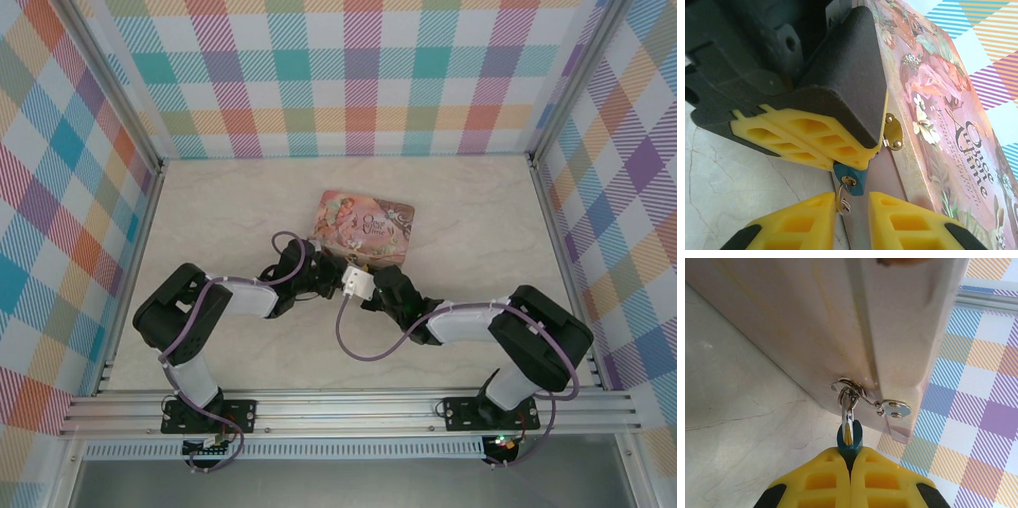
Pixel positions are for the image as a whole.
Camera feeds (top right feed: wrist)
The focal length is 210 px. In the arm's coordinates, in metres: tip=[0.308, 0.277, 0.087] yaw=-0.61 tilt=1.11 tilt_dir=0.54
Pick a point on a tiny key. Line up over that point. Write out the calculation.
Tiny key: at (843, 202)
Spot straight below the gripper: (852, 202)
Error right in the image: about -0.001 m
Error up in the image: about 0.001 m
Image right, in the arm's axes = (cos(yaw), sin(yaw)) = (cos(-0.61), sin(-0.61)) = (0.820, -0.573)
Image up, in the arm's axes = (-sin(yaw), cos(yaw)) = (0.573, 0.820)
Move = error right * image right + error up * image up = -0.001 * (0.820, -0.573) + 0.001 * (0.573, 0.820) = (0.000, 0.001) m
Target = tip + move = (0.308, 0.277) + (0.000, 0.001) = (0.308, 0.278) m
Length of the move = sqrt(0.000^2 + 0.001^2) = 0.001 m
Already lined up (within 0.02 m)? 0.001 < 0.02, so yes
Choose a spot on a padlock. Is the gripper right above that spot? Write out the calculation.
Padlock: at (854, 179)
Spot straight below the gripper: (852, 202)
Error right in the image: about -0.004 m
Error up in the image: about 0.009 m
Image right, in the arm's axes = (cos(yaw), sin(yaw)) = (cos(-0.61), sin(-0.61)) = (0.820, -0.573)
Image up, in the arm's axes = (-sin(yaw), cos(yaw)) = (0.573, 0.820)
Move = error right * image right + error up * image up = -0.004 * (0.820, -0.573) + 0.009 * (0.573, 0.820) = (0.002, 0.010) m
Target = tip + move = (0.308, 0.277) + (0.002, 0.010) = (0.310, 0.287) m
Length of the move = sqrt(0.002^2 + 0.010^2) = 0.010 m
Lined up (within 0.02 m)? 0.010 < 0.02, so yes
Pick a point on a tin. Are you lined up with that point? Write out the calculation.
Tin: at (934, 104)
Spot straight below the gripper: (852, 202)
Error right in the image: about 0.073 m
Error up in the image: about 0.078 m
Image right, in the arm's axes = (cos(yaw), sin(yaw)) = (cos(-0.61), sin(-0.61)) = (0.820, -0.573)
Image up, in the arm's axes = (-sin(yaw), cos(yaw)) = (0.573, 0.820)
Move = error right * image right + error up * image up = 0.073 * (0.820, -0.573) + 0.078 * (0.573, 0.820) = (0.105, 0.022) m
Target = tip + move = (0.308, 0.277) + (0.105, 0.022) = (0.413, 0.299) m
Length of the move = sqrt(0.105^2 + 0.022^2) = 0.107 m
Lined up (within 0.02 m)? 0.107 >= 0.02, so no
